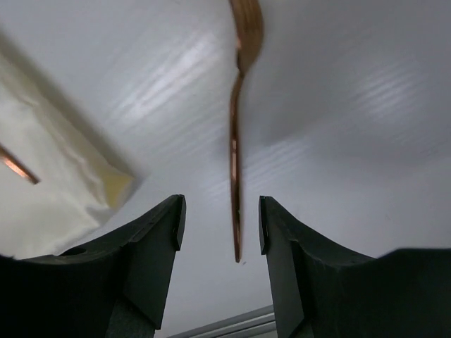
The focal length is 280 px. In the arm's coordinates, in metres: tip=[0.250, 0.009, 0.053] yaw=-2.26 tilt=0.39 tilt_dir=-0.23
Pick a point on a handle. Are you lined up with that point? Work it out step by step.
Handle: at (236, 197)
Where the gripper would land: (233, 168)
Offset right in the picture ≈ 0.002 m
Offset up in the picture ≈ -0.024 m
Picture right, in the arm's axes = (cos(yaw), sin(yaw)) = (cos(-2.26), sin(-2.26)) = (-0.636, -0.772)
Picture up, in the arm's axes = (-sin(yaw), cos(yaw)) = (0.772, -0.636)
Move = offset right × picture right + offset up × picture up = 0.002 × (-0.636, -0.772) + (-0.024) × (0.772, -0.636) = (-0.020, 0.014) m
Goal = tip + move = (0.250, 0.009) + (-0.020, 0.014) = (0.230, 0.023) m
Length of the move = √((-0.020)² + 0.014²) = 0.024 m
Lined up (within 0.02 m)? 0.024 ≥ 0.02, so no
